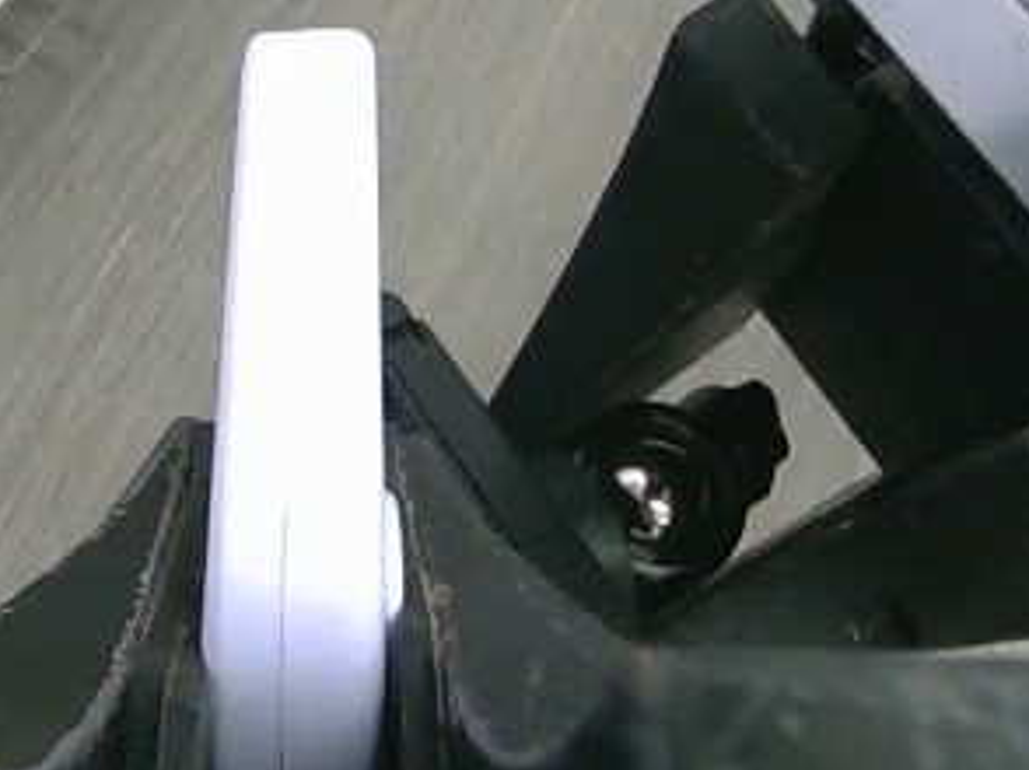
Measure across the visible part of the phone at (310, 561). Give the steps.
Physical span ≈ 1.3 cm
Edges: (208, 555), (382, 566)
Apparent span = √((382 − 208)² + (566 − 555)²) = 174 px
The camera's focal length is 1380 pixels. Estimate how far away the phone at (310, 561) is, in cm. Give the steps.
Distance from the camera = focal length × physical span / apparent span = 1380 × 1.3 / 174 = 10.3 cm
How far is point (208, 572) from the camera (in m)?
0.10
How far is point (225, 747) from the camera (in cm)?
9.7
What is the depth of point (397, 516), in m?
0.11
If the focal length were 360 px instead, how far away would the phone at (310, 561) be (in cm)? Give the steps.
Distance from the camera = focal length × physical span / apparent span = 360 × 1.3 / 174 = 2.7 cm
